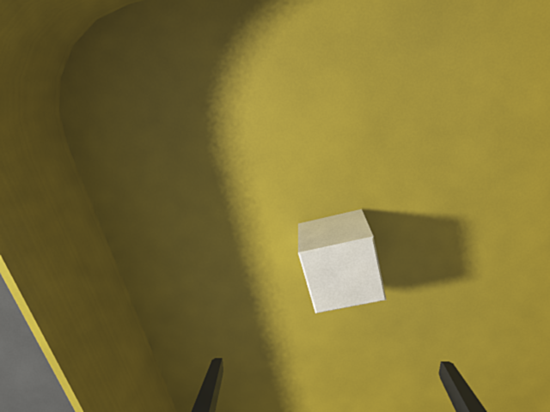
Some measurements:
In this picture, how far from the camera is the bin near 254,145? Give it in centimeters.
Approximately 19.0 cm
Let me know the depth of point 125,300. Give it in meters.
Approximately 0.224 m
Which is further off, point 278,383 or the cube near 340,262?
Point 278,383
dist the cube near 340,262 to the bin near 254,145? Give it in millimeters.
Approximately 74 mm
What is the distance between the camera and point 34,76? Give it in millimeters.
Approximately 165 mm
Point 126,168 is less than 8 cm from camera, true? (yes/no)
No
